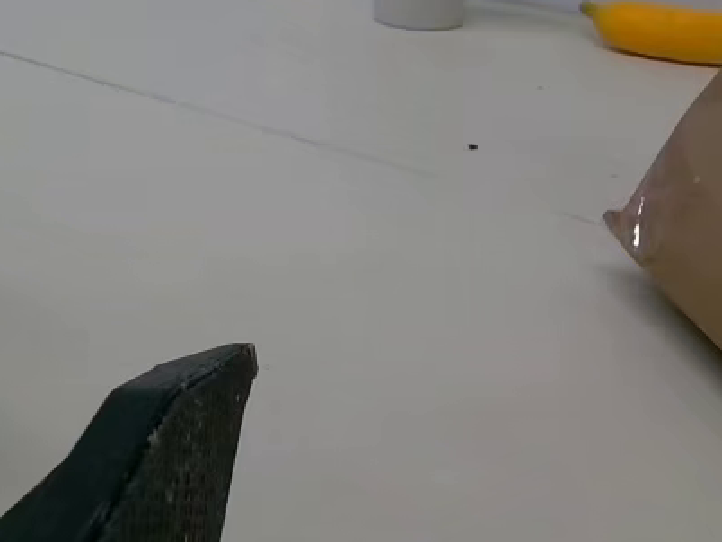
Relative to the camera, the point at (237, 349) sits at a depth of 0.099 meters.
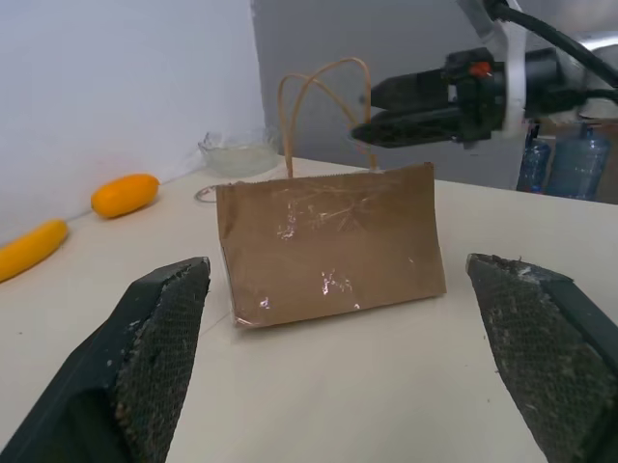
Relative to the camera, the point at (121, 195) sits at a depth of 0.598 meters.
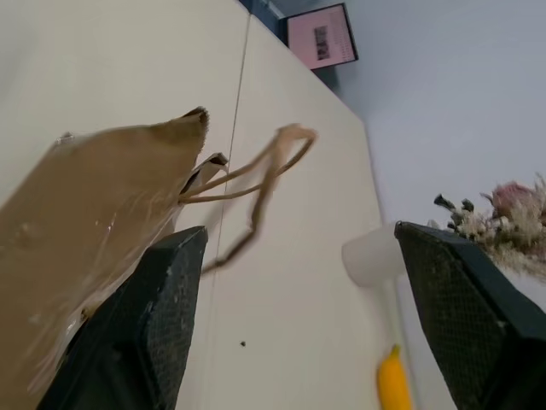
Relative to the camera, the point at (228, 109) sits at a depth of 0.454 meters.
